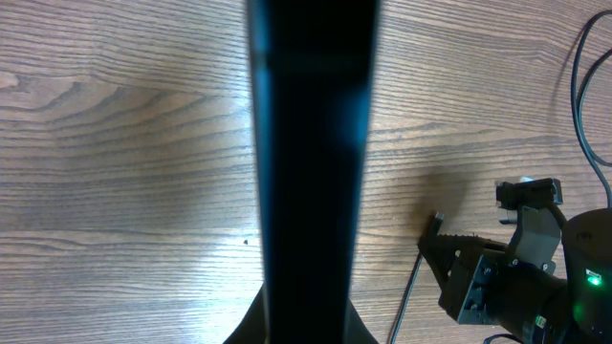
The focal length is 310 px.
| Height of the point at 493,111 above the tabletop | 0 centimetres |
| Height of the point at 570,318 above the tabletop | 16 centimetres |
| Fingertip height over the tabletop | 20 centimetres |
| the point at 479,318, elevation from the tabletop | 11 centimetres |
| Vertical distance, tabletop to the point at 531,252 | 11 centimetres |
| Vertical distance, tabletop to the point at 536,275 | 12 centimetres |
